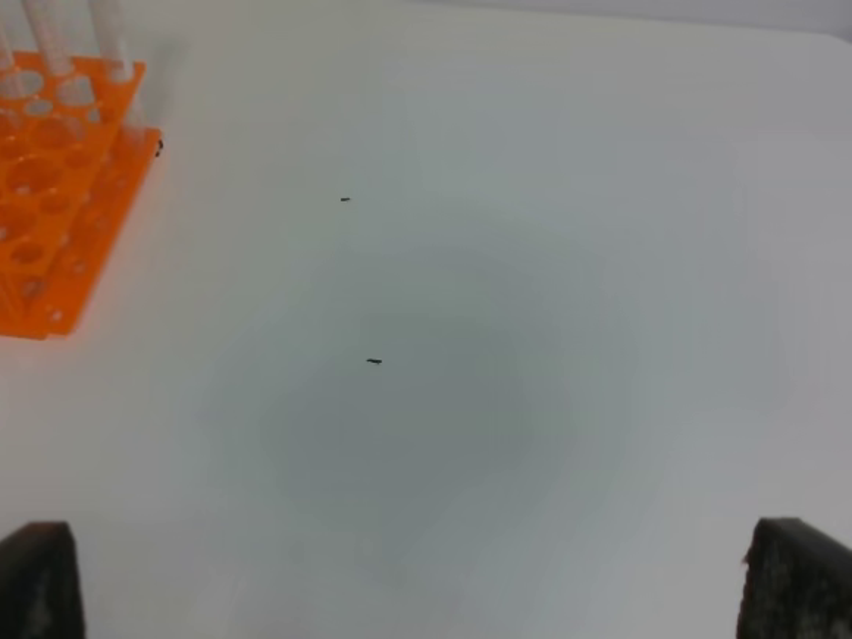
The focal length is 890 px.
Along where the gripper points, the separation between its tips and the rack at x=15, y=191 is 369 mm.
Aligning the TCP with the rack at x=15, y=191 requires a shift to the left.
